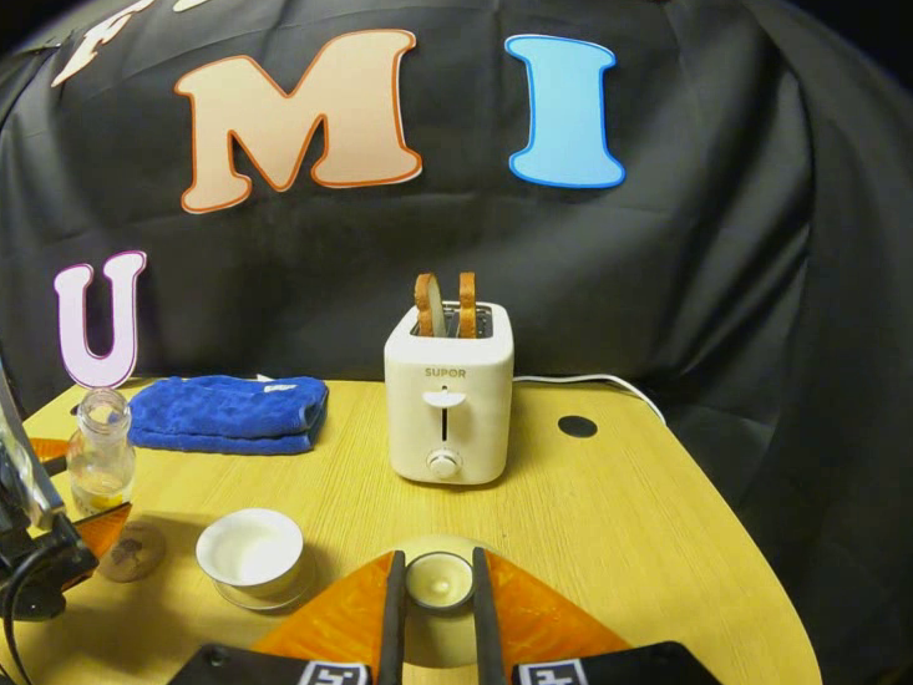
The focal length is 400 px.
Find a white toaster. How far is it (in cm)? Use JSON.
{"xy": [449, 373], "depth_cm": 34.8}
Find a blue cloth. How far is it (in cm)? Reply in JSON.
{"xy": [217, 412], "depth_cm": 49.5}
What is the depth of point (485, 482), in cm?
42.1
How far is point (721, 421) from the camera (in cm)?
57.7
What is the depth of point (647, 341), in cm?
55.1
